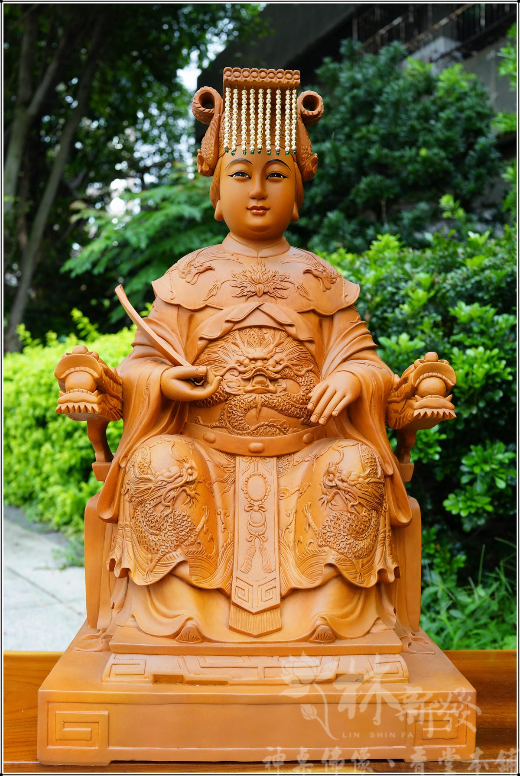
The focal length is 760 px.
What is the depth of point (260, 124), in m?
1.03
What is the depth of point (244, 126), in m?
1.03
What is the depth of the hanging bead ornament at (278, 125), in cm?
104.0
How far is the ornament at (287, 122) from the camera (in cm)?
104.0
